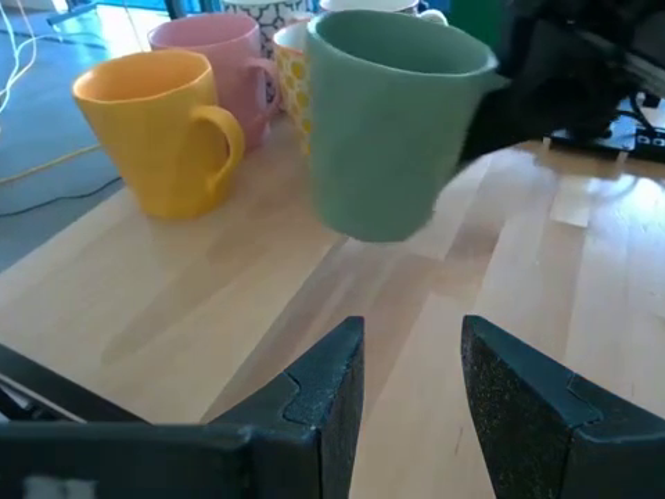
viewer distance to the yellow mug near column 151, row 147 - 29.3 cm.
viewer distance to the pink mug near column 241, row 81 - 36.0 cm.
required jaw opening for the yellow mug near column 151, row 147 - 8.0 cm.
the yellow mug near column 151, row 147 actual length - 12.4 cm.
